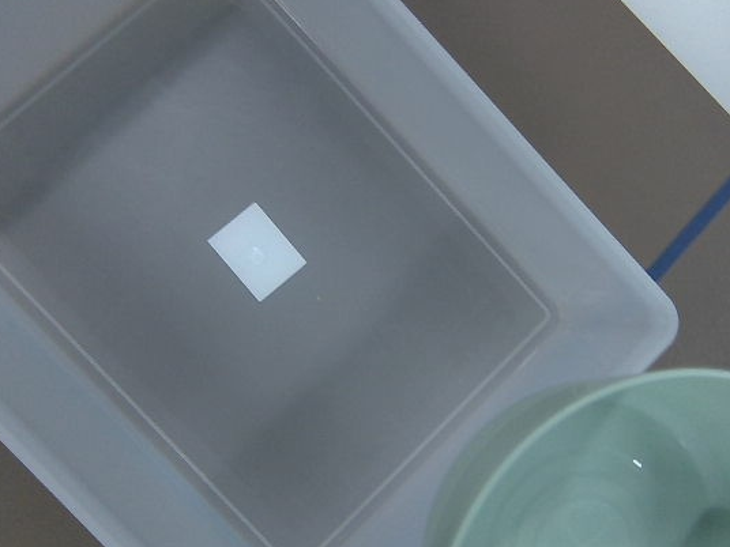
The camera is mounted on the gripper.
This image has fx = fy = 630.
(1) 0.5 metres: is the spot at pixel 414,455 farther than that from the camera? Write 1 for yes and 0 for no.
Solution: 0
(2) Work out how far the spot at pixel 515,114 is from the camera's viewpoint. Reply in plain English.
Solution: Estimated at 0.381 metres.
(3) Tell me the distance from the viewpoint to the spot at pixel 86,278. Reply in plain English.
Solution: Close to 0.349 metres.
